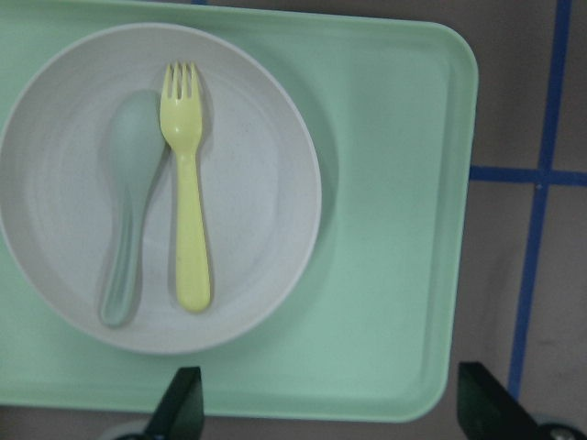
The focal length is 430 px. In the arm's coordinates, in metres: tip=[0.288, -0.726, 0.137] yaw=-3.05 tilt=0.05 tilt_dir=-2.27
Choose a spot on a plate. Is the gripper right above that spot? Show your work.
Plate: at (260, 173)
Going straight down, the gripper lands at: (308, 292)
Gap right in the image ≈ -0.030 m
Gap up in the image ≈ 0.081 m
Image right, in the arm's axes = (cos(yaw), sin(yaw)) = (cos(-3.05), sin(-3.05)) = (-0.996, -0.091)
Image up, in the arm's axes = (-sin(yaw), cos(yaw)) = (0.091, -0.996)
Move = gap right × image right + gap up × image up = -0.030 × (-0.996, -0.091) + 0.081 × (0.091, -0.996) = (0.037, -0.078) m
Goal = tip + move = (0.288, -0.726) + (0.037, -0.078) = (0.325, -0.804) m
Distance to move = √(0.037² + (-0.078)²) = 0.086 m
Lined up (within 0.02 m)? 0.086 ≥ 0.02, so no
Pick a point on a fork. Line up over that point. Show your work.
Fork: at (180, 114)
Going straight down, the gripper lands at: (308, 292)
Gap right in the image ≈ -0.076 m
Gap up in the image ≈ 0.117 m
Image right, in the arm's axes = (cos(yaw), sin(yaw)) = (cos(-3.05), sin(-3.05)) = (-0.996, -0.091)
Image up, in the arm's axes = (-sin(yaw), cos(yaw)) = (0.091, -0.996)
Move = gap right × image right + gap up × image up = -0.076 × (-0.996, -0.091) + 0.117 × (0.091, -0.996) = (0.086, -0.110) m
Goal = tip + move = (0.288, -0.726) + (0.086, -0.110) = (0.374, -0.836) m
Distance to move = √(0.086² + (-0.110)²) = 0.140 m
Lined up already (within 0.02 m)? 0.140 ≥ 0.02, so no
